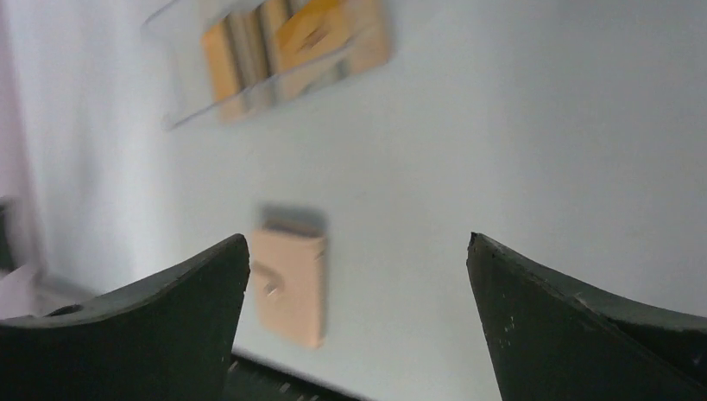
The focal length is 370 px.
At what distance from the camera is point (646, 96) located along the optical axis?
0.656 feet

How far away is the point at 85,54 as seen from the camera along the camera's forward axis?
48.9 centimetres

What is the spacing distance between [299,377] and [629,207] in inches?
12.58

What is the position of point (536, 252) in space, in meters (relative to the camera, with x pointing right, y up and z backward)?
(0.120, -0.034, -0.240)

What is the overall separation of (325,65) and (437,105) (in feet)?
0.329

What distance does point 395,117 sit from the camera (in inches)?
10.94

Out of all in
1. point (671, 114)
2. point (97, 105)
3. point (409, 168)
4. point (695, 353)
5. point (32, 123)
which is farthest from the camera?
point (32, 123)

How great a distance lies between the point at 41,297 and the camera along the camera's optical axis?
68.9cm

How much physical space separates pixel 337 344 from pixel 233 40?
298 millimetres

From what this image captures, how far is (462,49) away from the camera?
24.6cm

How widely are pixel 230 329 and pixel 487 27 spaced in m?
0.229

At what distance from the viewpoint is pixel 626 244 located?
8.42 inches

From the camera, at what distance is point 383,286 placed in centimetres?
30.5

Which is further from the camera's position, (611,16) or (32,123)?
(32,123)

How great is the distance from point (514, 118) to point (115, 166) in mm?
490

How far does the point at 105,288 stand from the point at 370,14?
1.798 feet

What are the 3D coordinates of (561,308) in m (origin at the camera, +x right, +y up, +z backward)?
(0.046, -0.024, -0.080)

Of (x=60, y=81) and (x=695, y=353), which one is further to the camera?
(x=60, y=81)

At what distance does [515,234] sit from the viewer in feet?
0.805

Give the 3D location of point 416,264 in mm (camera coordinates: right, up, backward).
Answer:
(49, -50, -286)

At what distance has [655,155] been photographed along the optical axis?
0.201m

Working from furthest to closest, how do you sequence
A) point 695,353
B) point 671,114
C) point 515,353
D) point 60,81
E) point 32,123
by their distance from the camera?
point 32,123 → point 60,81 → point 671,114 → point 515,353 → point 695,353

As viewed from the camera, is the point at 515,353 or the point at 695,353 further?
the point at 515,353
